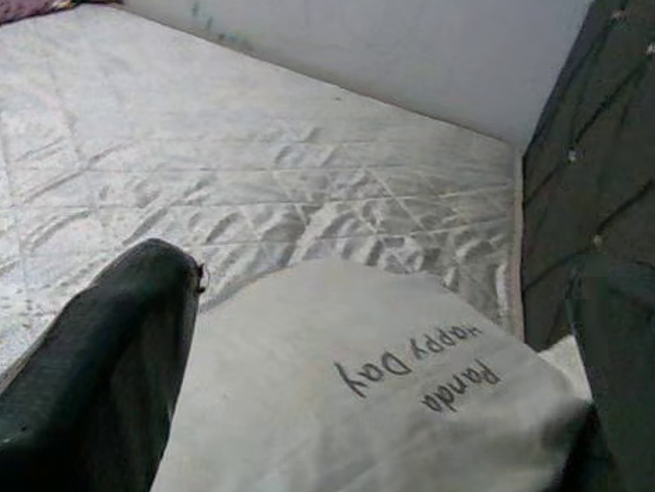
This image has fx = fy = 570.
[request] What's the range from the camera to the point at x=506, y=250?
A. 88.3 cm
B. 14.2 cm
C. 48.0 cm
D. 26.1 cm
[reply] A
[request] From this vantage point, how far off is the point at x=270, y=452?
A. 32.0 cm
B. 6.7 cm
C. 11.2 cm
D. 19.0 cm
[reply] A
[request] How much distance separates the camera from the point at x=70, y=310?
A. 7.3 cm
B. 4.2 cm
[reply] A
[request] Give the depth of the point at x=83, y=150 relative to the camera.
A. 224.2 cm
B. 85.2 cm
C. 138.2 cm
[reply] B
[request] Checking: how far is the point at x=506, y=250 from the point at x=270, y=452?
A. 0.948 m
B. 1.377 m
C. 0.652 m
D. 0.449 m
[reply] C
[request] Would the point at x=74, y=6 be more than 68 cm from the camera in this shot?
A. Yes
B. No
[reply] A
